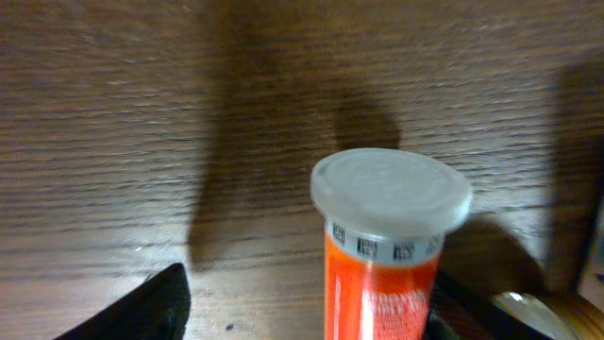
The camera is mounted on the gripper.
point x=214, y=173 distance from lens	88 millimetres.
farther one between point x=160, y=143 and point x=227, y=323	Point x=227, y=323.
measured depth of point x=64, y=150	85 millimetres.
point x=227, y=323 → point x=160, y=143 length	71 millimetres.
